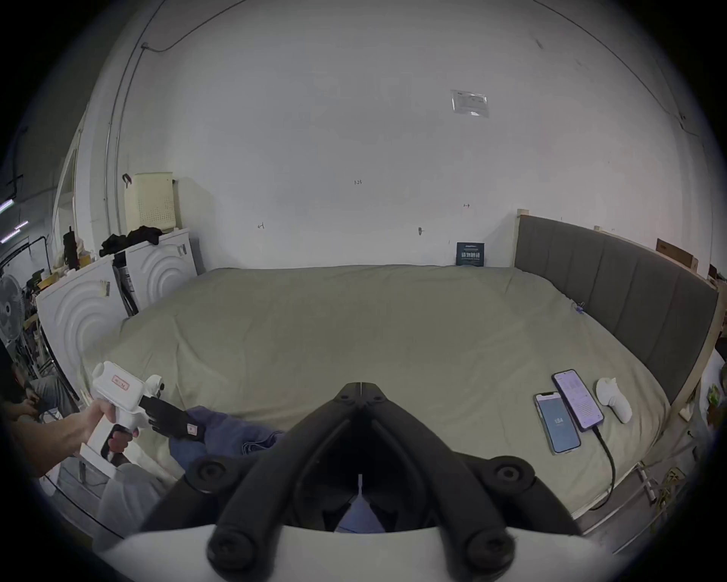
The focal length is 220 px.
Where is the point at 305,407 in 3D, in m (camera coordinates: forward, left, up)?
(0.349, 0.107, -0.212)

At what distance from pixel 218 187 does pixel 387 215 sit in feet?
3.85

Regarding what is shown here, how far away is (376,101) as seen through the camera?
890 mm

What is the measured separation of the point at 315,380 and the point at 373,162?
1095 mm

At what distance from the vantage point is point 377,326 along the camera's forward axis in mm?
596

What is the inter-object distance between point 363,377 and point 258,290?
0.69 metres

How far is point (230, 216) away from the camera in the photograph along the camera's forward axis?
4.041ft

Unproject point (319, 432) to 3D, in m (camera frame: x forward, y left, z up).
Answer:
(0.065, 0.016, -0.050)

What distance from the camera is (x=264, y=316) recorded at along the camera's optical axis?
0.67 metres

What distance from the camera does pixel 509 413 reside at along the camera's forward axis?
29.6 centimetres

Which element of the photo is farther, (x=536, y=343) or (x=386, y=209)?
(x=386, y=209)

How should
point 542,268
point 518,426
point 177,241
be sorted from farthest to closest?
point 177,241, point 542,268, point 518,426

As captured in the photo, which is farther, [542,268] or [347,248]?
[347,248]

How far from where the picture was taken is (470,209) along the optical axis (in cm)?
107.2

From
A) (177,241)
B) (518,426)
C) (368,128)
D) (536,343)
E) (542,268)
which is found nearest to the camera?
(518,426)

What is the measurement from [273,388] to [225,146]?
1545 mm

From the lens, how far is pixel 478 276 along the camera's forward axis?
93.3 centimetres

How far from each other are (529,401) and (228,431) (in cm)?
55.5

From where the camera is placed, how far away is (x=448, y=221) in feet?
3.66

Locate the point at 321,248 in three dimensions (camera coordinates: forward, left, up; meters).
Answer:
(1.254, 0.252, 0.258)

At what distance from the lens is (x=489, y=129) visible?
86.4cm

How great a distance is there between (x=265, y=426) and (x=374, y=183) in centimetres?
116.1

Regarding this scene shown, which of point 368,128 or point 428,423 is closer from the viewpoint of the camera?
point 428,423
